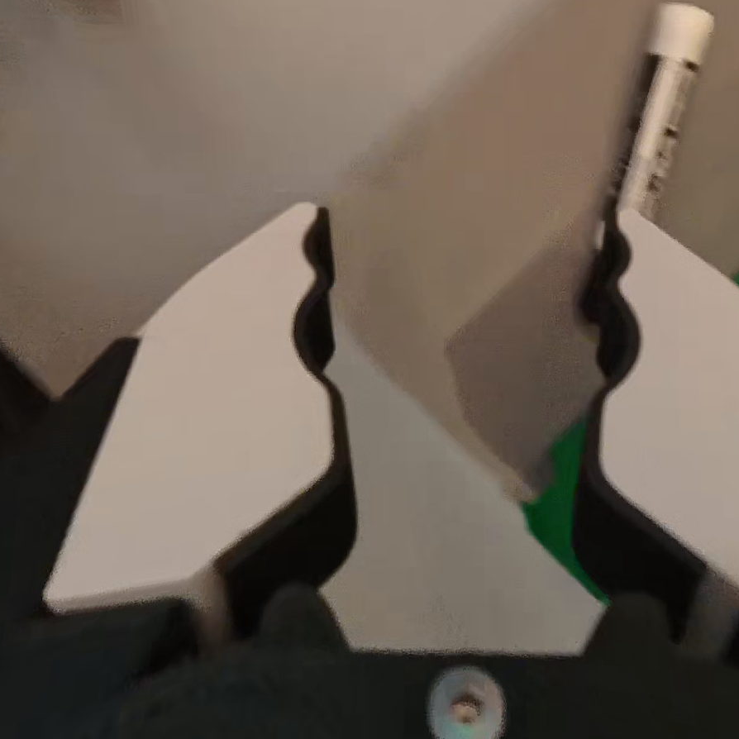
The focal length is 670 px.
Q1. Let me know the depth of the spot at pixel (281,439). [centimetres] A rough figure will do. Say it as you would aloud.
A1. Eight centimetres

Q2. Less than 29 centimetres between the lens and the spot at pixel (136,15)? Answer yes or no.
A2. Yes

Q3. If you measured from the camera, would the spot at pixel (253,379) or the spot at pixel (64,640) be closer?
A3. The spot at pixel (64,640)

Q4. which is nearer, the spot at pixel (107,455) or the spot at pixel (567,675)
A4. The spot at pixel (567,675)

Q5. what is distance of the spot at pixel (77,588) to the camera
[centimetres] A rough figure will do. Say it as you would aloud.
A5. Seven centimetres

Q6. Q: distance between the spot at pixel (567,675) and the spot at pixel (77,588) (centimetres)? A rough figure will do. Say it as you would aloud.
A6. Five centimetres

Q7. Taking depth into account, what's the distance between the spot at pixel (136,15) and the spot at pixel (64,640) (centimetres)? A rough figure will do. Say it as you would aloud.
A7. Twenty-two centimetres

